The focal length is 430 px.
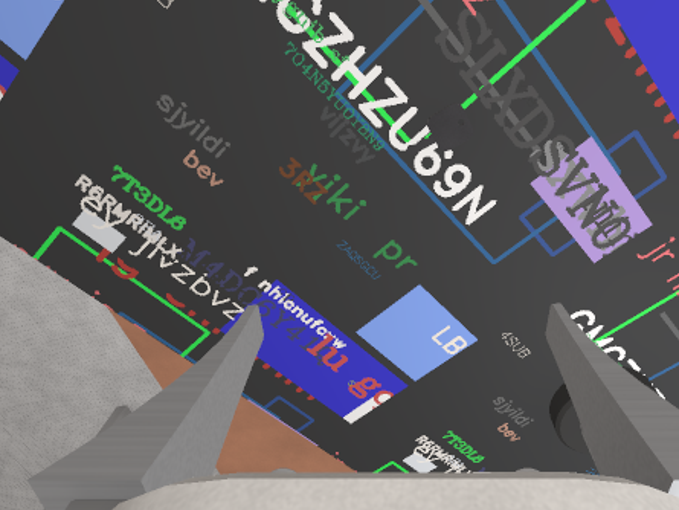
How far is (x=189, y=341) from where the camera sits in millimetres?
368

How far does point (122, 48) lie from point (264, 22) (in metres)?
0.083

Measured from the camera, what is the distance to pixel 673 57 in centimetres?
22.3

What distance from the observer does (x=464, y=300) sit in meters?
0.319

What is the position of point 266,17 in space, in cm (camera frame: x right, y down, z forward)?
(-3.8, -13.0, 24.5)

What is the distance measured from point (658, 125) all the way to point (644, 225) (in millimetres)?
68

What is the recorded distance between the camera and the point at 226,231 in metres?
0.314

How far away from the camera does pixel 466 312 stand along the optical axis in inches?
12.77

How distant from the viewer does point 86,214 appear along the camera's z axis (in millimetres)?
321

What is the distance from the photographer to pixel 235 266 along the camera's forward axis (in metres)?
0.328

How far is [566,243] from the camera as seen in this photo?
0.940 ft

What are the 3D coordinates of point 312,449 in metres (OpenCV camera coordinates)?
(-0.023, 0.185, 0.421)

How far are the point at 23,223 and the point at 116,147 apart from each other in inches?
3.77
